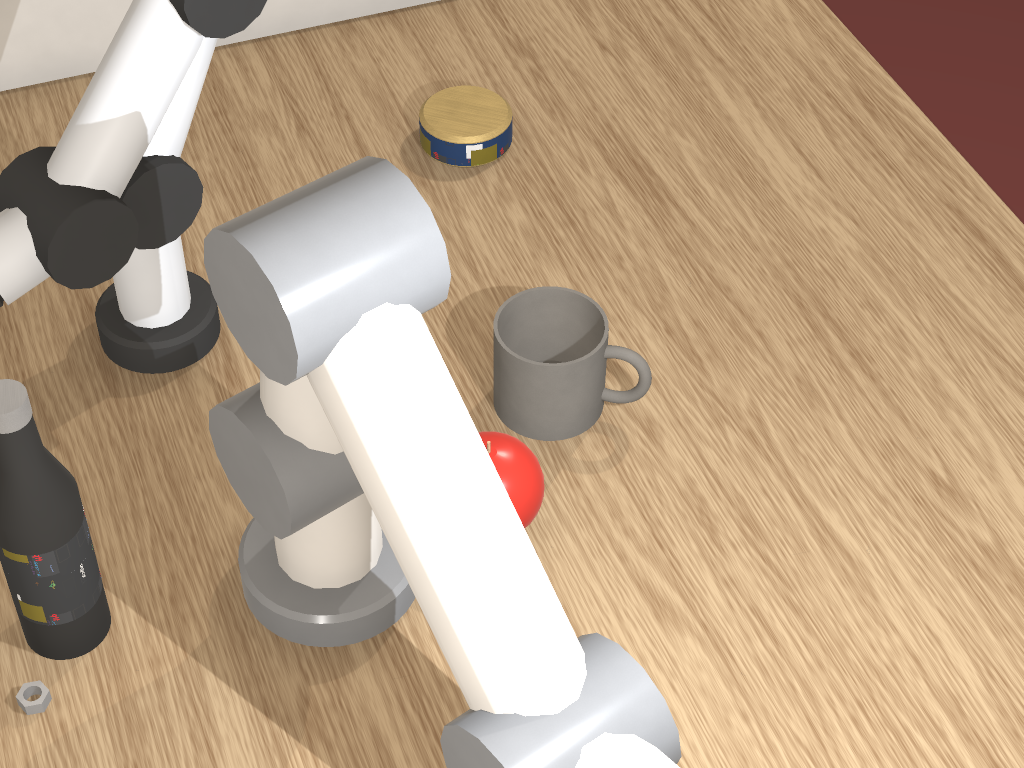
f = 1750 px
Now find how far the nut at (31, 691) is from the can at (465, 126). Measure in m.

0.65

distance camera the mug at (556, 387)
Measure in m.

1.31

Compute the depth of the bottle at (46, 540) in camera coordinates. Measure in m.

1.12

